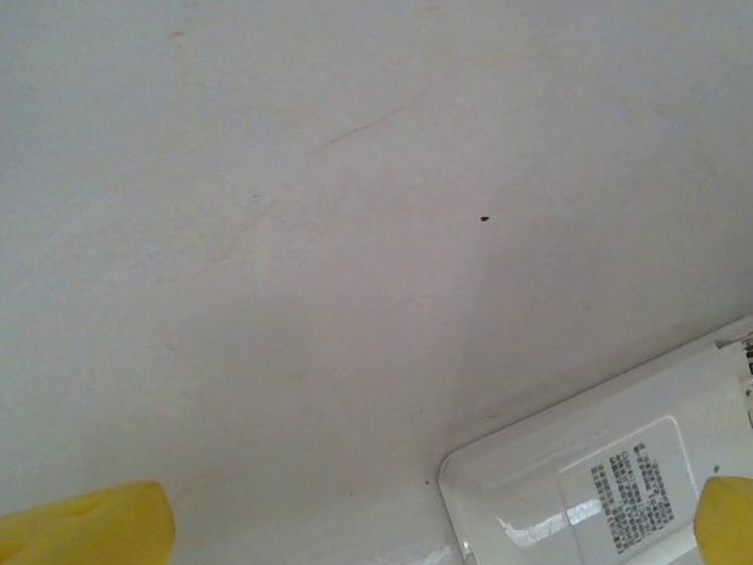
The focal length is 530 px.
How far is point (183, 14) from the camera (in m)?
0.13
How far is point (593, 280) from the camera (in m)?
0.16
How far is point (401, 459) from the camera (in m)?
0.14
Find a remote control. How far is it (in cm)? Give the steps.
Location: (597, 498)
Endpoints: (594, 389), (673, 560)
Span in the image = sqrt((673 - 594)^2 + (560 - 389)^2) = 188 px
Physical span ≈ 5.4 cm
Depth = focal length * physical span / span in the image = 530 * 5.4 / 188 = 15.2 cm
